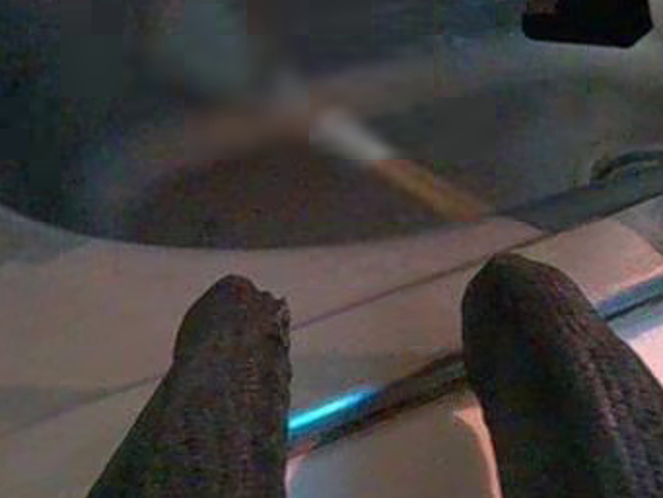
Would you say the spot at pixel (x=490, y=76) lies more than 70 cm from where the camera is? no
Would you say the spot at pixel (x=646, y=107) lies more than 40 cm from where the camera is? yes
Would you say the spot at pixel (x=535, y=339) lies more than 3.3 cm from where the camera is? yes
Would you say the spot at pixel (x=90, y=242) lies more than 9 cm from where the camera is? yes
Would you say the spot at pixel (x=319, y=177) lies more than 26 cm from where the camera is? yes
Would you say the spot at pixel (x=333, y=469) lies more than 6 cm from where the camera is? yes
